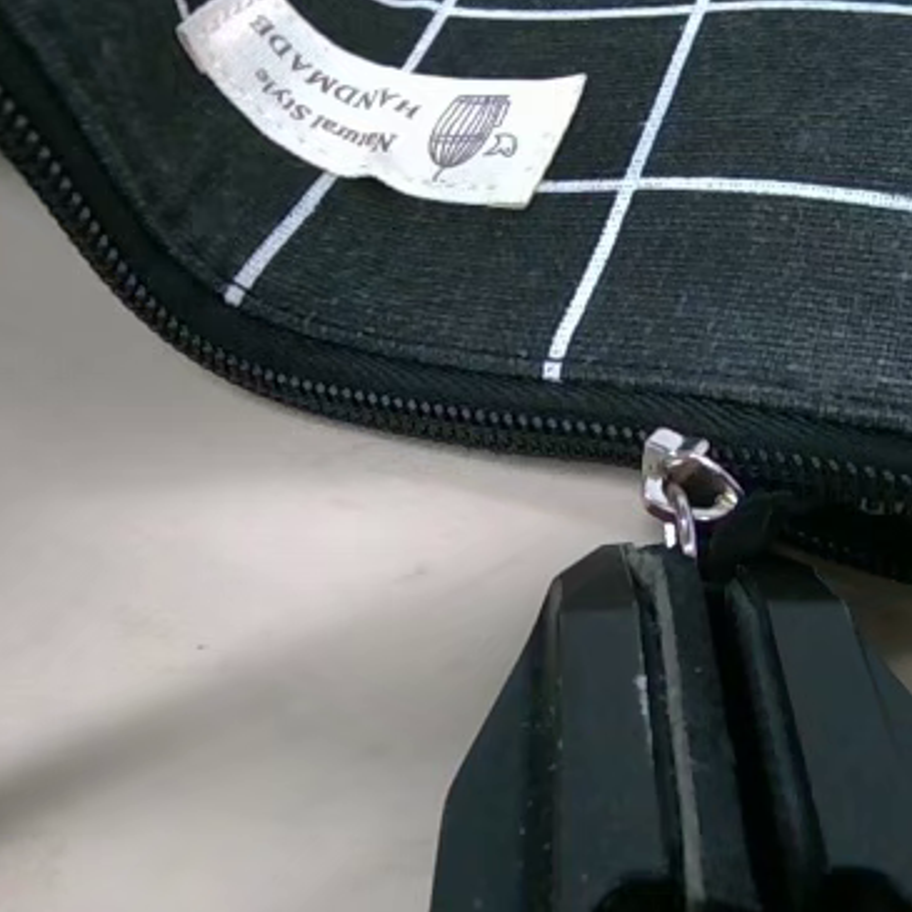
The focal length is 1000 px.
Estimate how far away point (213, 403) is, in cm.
11.6
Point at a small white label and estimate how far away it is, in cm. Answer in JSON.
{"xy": [378, 118], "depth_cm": 12.4}
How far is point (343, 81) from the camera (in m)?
0.126
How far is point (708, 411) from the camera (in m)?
0.094
